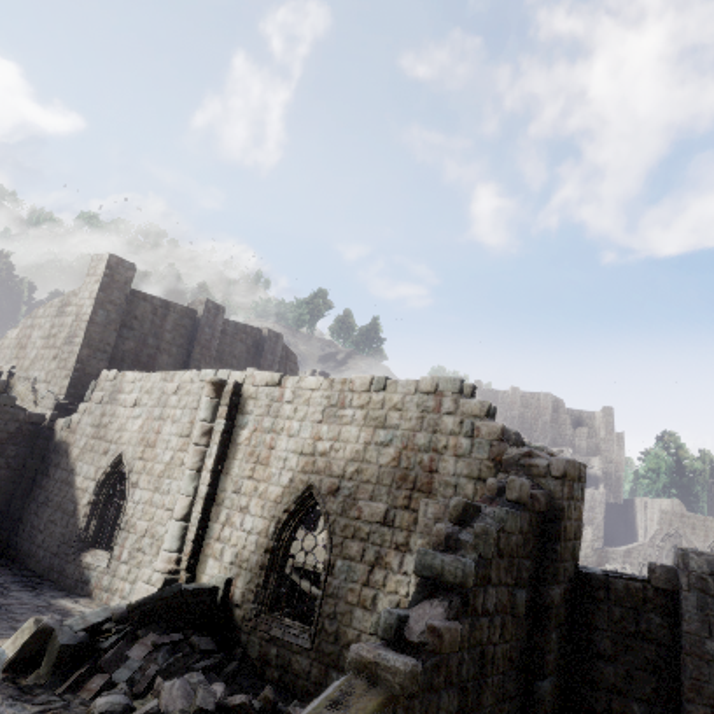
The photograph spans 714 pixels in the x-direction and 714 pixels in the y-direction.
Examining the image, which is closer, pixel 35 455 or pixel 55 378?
pixel 35 455

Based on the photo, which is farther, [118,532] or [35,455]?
[35,455]

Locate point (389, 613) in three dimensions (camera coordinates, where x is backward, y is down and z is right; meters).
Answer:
(-7.74, 3.40, 0.48)

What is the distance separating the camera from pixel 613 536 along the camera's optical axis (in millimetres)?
66149

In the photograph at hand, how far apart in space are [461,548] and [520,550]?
5.06ft

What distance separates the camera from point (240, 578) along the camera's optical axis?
14702 millimetres

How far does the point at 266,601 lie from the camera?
14191 mm

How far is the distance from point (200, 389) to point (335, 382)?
5.29 m

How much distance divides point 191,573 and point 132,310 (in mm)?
13625

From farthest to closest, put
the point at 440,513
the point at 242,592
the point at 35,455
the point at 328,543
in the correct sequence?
the point at 35,455 → the point at 242,592 → the point at 328,543 → the point at 440,513

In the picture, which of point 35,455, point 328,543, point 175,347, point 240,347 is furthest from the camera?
point 240,347

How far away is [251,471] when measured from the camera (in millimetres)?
15613

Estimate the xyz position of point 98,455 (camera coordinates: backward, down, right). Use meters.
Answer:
(-20.21, 3.27, -8.49)

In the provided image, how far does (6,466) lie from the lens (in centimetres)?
2201

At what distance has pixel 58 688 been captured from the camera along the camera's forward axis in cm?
1128

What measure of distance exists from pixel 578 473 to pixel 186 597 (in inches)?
368

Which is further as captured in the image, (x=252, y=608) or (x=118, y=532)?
(x=118, y=532)

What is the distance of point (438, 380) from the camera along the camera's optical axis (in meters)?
12.7

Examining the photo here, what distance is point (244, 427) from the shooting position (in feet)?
53.5

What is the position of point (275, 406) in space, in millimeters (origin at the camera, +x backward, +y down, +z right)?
(-15768, 1345, -2119)

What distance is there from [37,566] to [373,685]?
680 inches

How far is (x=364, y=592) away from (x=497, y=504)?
4298 millimetres

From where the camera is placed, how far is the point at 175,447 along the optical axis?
58.5 ft
